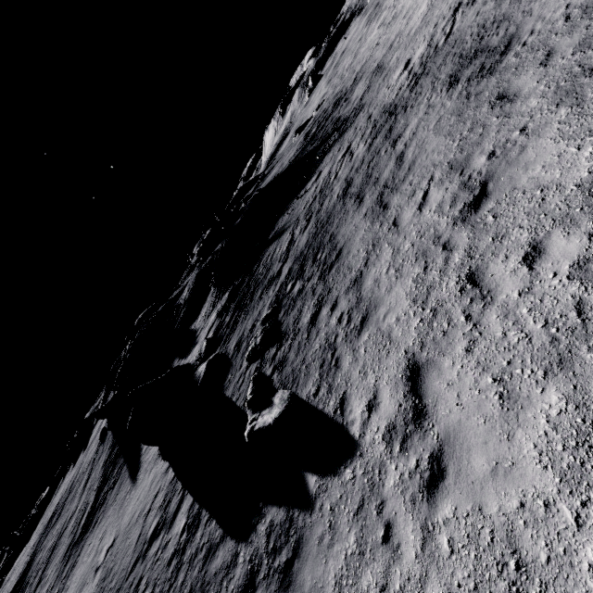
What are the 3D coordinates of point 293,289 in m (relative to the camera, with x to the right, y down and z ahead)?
(-0.15, -0.33, 13.88)

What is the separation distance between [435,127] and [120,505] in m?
26.8

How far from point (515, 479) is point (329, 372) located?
5044 millimetres

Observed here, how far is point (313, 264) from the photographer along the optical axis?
13.4 m

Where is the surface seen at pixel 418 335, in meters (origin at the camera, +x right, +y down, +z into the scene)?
(2.61, 0.84, 6.35)

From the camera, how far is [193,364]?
2116 centimetres

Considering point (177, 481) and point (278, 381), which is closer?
point (278, 381)

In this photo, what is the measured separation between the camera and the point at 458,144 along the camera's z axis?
859 centimetres

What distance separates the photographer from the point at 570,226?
4734 mm

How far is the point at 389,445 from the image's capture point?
222 inches

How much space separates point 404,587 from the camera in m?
4.27

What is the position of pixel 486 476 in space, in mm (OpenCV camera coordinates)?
(2609, 2469, 4062)

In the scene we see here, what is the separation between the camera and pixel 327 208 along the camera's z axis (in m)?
15.7

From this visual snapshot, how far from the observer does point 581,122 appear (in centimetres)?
548

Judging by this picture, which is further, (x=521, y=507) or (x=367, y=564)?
(x=367, y=564)

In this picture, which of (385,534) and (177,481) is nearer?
(385,534)

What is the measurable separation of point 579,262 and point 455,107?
26.1 ft

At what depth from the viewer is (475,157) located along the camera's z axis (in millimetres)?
7602

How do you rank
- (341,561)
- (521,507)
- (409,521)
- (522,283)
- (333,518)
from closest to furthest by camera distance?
1. (521,507)
2. (409,521)
3. (522,283)
4. (341,561)
5. (333,518)

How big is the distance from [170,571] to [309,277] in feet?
38.2

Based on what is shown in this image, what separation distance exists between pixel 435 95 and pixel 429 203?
6.44 m

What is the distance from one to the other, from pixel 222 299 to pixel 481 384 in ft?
72.4

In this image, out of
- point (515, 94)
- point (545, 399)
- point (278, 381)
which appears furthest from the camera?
point (278, 381)
